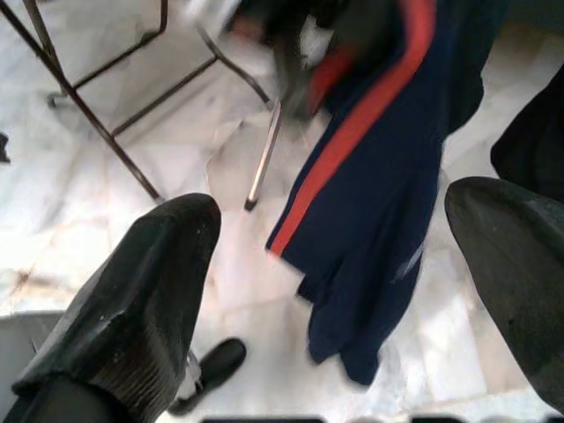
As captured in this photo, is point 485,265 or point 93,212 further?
point 93,212

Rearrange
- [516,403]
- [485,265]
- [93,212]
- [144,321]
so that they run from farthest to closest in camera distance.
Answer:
1. [93,212]
2. [516,403]
3. [485,265]
4. [144,321]

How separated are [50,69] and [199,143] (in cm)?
38.9

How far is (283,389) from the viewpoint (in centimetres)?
71.0

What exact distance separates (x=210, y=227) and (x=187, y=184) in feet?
2.949

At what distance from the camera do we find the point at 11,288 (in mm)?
829

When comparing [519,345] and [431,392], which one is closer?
[519,345]

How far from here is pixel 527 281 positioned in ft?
0.232

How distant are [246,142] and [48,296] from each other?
62.2 cm

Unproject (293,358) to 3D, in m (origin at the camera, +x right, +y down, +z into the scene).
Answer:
(0.023, 0.314, 0.738)

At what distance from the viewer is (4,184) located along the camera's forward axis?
0.993 meters

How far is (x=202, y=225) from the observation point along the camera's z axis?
85 millimetres

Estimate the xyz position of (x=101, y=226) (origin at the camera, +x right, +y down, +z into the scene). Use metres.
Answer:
(-0.466, 0.049, 0.912)

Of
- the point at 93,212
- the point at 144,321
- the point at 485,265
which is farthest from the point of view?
the point at 93,212

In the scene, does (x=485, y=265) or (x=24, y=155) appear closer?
(x=485, y=265)

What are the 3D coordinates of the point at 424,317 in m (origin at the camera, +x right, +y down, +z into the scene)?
(0.309, 0.242, 0.777)

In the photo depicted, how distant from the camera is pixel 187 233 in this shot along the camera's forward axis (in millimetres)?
76

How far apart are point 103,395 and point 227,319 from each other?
76.5 centimetres

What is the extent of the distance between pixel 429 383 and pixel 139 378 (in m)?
0.798

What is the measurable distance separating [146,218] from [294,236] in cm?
20.4

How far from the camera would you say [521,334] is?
73mm

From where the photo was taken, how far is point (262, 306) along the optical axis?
0.793 m

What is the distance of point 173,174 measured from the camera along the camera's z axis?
973mm
